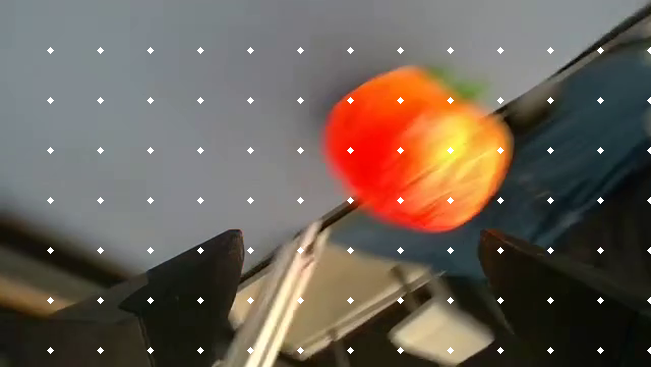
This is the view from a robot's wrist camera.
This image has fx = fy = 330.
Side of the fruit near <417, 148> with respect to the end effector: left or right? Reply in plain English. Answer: Right.
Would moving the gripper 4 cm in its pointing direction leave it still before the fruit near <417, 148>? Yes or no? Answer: No
